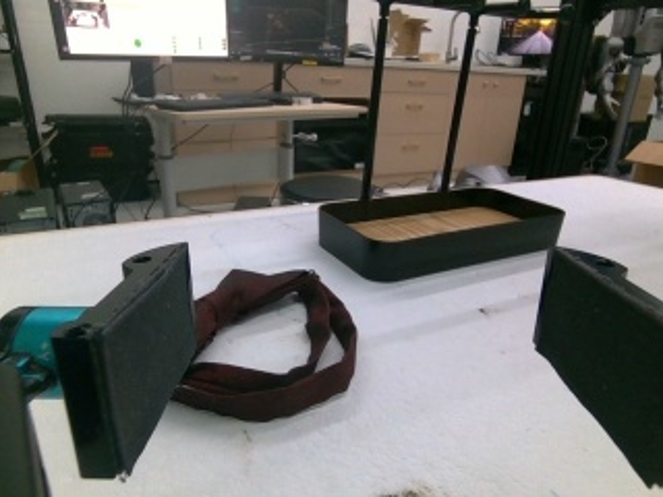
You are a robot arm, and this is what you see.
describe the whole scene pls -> Two black gripper jaws frame a white work surface holding a dark red fabric band and a black rectangular tray with a wooden-looking base. Behind it is a lab or workshop space with monitors, a desk, light wood drawers and a black case on the floor. There are a few cardboard boxes around too.
Please report the distance between the lens and the point at (436, 220). Round it. -> The point at (436, 220) sits about 41 cm away.
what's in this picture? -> A robot gripper's two black jaws over a white tabletop, with a dark red loop of fabric and a black tray with a wood-look bottom in front of them.
Please compute the straight-line distance between the spot at pixel (340, 112) and the point at (436, 220). Round it. -> They're about 135 cm apart.
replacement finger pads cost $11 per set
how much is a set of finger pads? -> $11 per set
